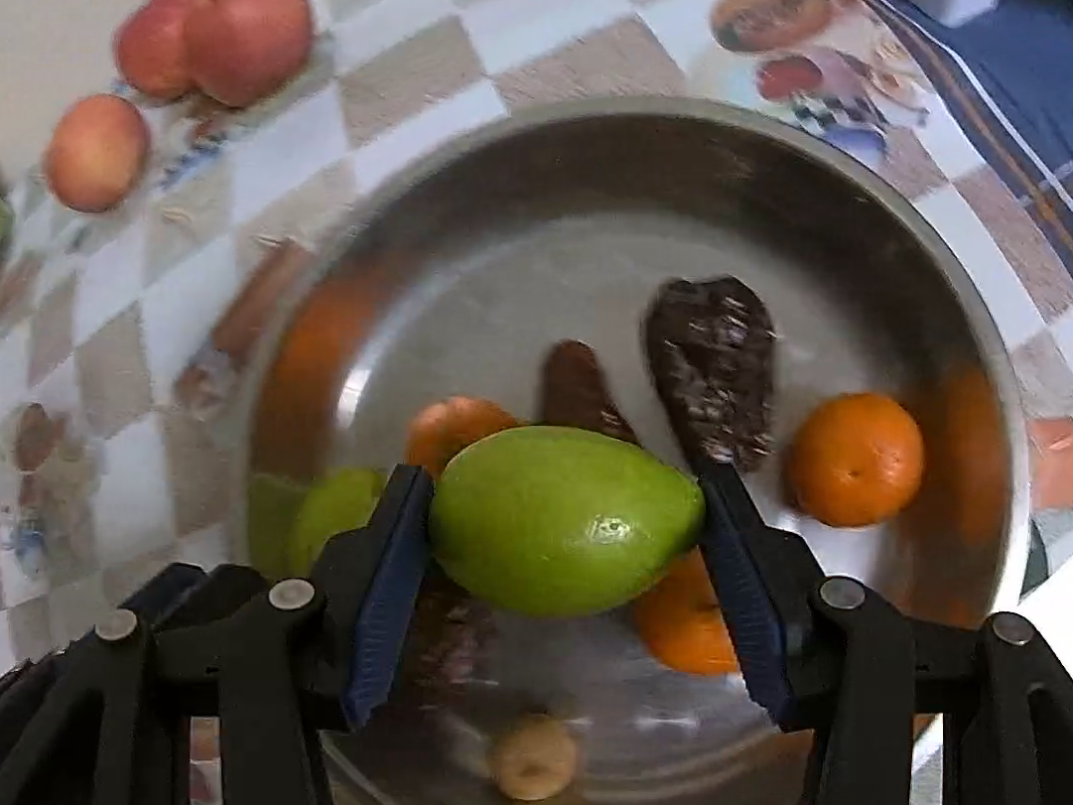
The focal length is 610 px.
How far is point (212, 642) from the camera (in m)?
0.069
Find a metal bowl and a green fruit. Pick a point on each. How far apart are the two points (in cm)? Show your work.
Metal bowl: pixel (542, 228), depth ≈ 20.4 cm
Green fruit: pixel (542, 519), depth ≈ 10.2 cm
Offset in the image plane ≈ 6.6 cm
Depth offset = 20.4 - 10.2 = 10.2 cm
Straight-line distance = sqrt(offset in the image plane^2 + depth offset^2) = sqrt(6.6^2 + 10.2^2) = 12.1 cm
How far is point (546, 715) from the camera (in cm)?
15.0
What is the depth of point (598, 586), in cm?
10.2
